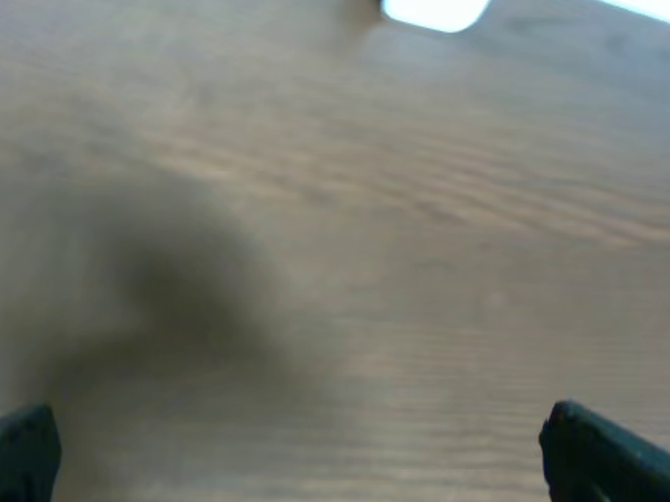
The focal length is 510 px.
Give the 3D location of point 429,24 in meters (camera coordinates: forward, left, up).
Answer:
(0.447, -0.082, 0.198)

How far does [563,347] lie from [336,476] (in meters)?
0.185

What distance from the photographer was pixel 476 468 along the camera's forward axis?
275mm

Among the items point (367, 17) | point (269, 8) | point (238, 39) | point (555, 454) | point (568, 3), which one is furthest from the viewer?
point (568, 3)

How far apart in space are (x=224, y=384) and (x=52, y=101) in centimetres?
18.5

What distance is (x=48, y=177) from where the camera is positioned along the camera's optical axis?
0.250m

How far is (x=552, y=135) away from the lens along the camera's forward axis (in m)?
0.458

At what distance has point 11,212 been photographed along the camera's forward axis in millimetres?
234

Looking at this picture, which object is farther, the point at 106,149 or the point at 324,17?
the point at 324,17

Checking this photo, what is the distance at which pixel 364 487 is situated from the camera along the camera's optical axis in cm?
24.5

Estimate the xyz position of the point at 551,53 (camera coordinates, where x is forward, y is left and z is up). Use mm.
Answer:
(531, -219, 202)

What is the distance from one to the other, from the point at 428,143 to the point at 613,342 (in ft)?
0.624

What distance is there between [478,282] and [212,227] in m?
0.176

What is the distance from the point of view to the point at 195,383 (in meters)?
0.234

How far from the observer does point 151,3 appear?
33.7 centimetres

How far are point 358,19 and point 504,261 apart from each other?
9.16 inches

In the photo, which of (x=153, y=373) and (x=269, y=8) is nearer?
(x=153, y=373)

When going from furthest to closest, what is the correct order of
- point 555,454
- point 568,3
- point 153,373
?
point 568,3 → point 153,373 → point 555,454

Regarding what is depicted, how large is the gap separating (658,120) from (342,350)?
0.482 meters

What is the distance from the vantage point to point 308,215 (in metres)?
0.307

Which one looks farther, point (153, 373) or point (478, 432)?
point (478, 432)

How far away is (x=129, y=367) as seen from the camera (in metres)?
0.225

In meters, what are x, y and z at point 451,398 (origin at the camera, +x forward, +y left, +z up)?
(0.288, -0.065, -0.083)
